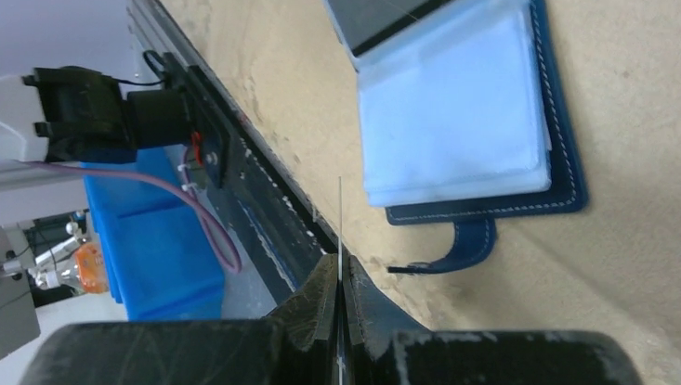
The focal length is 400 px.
If you measured straight from pixel (108, 39) to pixel (481, 207) with a ruler, what would you get? Use a full sentence.
The 3D distance between pixel (108, 39) and pixel (481, 207) comes to 68.3 cm.
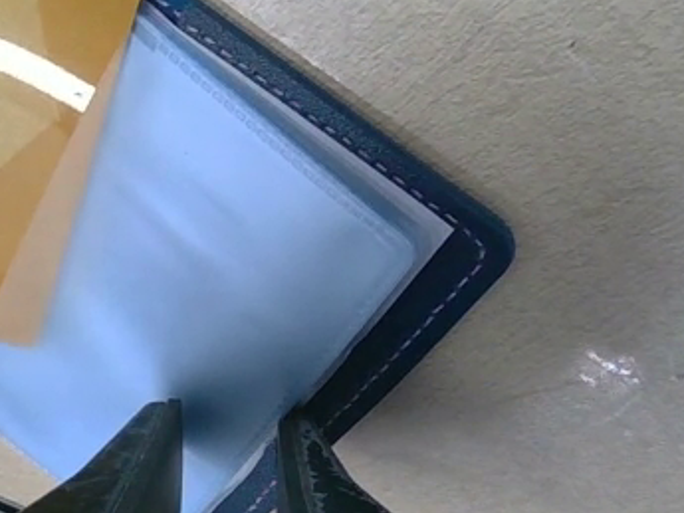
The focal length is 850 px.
If you measured straight from pixel (429, 193) to pixel (482, 103) with a ruler, what would you get? Use a full sentence.
The 3D distance between pixel (429, 193) and pixel (482, 103) comes to 1.4 cm.
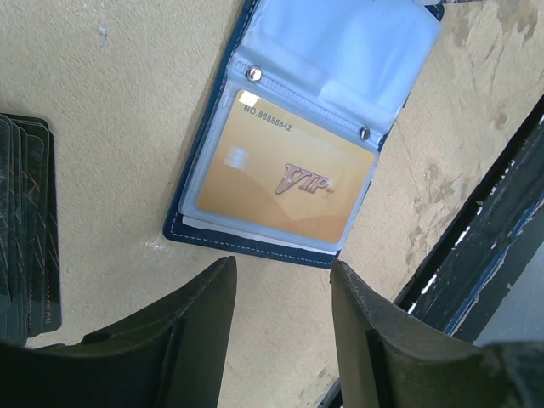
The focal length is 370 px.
If you measured straight from pixel (430, 267) to pixel (358, 89) with a ruler, what would you get? Use a full sentence.
The 3D distance between pixel (430, 267) and pixel (358, 89) comes to 16.1 cm.
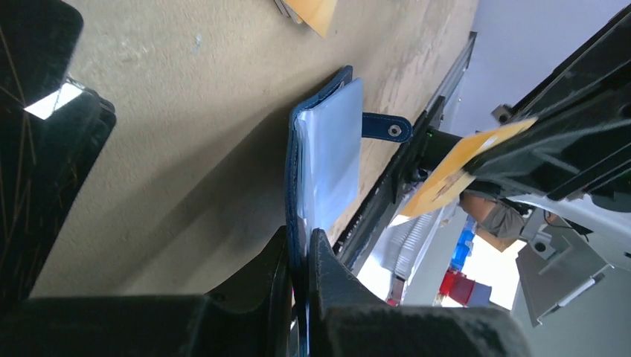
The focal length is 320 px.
If you measured straight from pixel (227, 94) to pixel (199, 36) with a ruler, what would you get? Use a full sentence.
The 3D distance between pixel (227, 94) and pixel (199, 36) comes to 2.5 cm.
